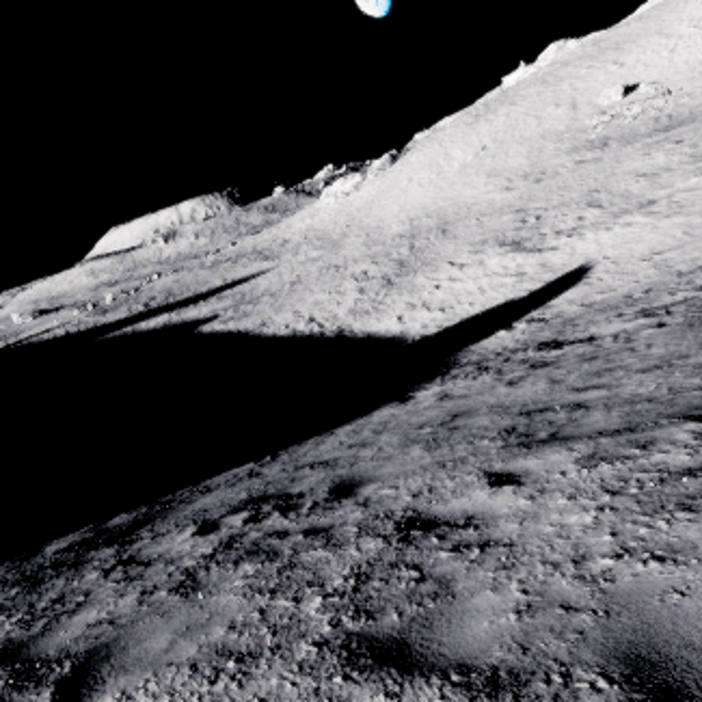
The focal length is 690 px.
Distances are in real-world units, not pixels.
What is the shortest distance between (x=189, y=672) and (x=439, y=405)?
35.6 feet

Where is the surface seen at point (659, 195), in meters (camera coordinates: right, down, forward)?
(15.67, -7.69, 37.27)

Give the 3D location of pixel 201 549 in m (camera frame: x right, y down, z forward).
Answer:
(-1.72, 2.31, 7.66)

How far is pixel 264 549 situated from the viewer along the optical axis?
688 centimetres

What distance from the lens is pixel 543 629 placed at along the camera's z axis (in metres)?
3.72

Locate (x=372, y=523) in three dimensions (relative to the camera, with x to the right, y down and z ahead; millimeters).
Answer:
(196, 1721, 6651)

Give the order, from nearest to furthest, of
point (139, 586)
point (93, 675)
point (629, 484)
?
point (93, 675) → point (629, 484) → point (139, 586)

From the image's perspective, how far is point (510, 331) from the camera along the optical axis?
27.5 meters

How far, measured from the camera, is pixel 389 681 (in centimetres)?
362

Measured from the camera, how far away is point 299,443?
54.3 feet

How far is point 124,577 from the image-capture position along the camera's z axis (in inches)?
296

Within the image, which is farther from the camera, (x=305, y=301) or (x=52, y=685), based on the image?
(x=305, y=301)

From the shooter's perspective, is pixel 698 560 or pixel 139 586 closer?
pixel 698 560

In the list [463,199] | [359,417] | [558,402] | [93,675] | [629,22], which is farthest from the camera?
[629,22]

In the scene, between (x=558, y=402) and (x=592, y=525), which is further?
(x=558, y=402)

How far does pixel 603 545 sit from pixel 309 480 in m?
5.95

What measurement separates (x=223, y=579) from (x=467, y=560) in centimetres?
249

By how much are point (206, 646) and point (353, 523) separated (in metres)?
2.35

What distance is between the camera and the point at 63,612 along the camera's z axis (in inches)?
270

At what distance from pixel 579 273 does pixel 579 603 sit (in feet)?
98.7

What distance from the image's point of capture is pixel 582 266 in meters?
33.0

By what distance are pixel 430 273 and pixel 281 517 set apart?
37.7 meters

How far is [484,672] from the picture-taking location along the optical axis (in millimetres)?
3445
